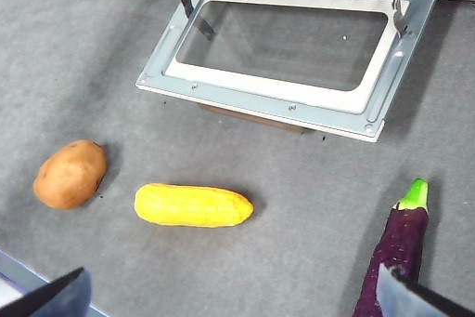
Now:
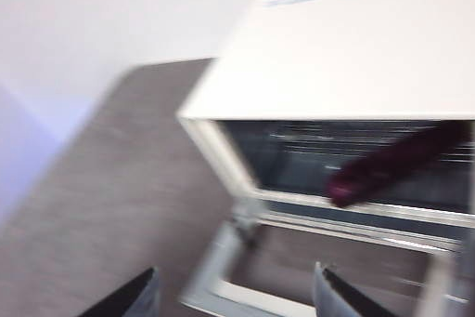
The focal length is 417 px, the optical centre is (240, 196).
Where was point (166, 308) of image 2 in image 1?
[125, 99]
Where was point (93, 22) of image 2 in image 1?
out of view
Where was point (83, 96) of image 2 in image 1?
out of view
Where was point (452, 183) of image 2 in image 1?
out of view
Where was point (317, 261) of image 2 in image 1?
[273, 41]
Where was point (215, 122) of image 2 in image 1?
out of view
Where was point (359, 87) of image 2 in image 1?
out of view
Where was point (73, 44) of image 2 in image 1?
out of view
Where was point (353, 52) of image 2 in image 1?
out of view
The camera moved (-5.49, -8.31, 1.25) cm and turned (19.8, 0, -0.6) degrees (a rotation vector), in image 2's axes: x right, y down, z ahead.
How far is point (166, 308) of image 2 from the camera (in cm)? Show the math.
Same point in image 1: (125, 99)
Lens distortion: small
Without the rotation = (125, 99) rotated by (-19.8, 0, 0.6) degrees = (128, 244)
Disparity in y = 244 - 308 = -64 px
Pixels from centre = 244 - 196 = 48 px
Depth = (focal length · move down - pixels from centre · move ahead) / disparity = (417 · (-8.31) - 48 · 1.25) / (-64) = (-3465.27 - 60) / (-64) = -3525.27 / (-64) = 55.1 cm
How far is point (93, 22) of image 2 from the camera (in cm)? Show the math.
Same point in image 1: out of view, so can't triangulate
Estimated depth ≈ 95.6 cm
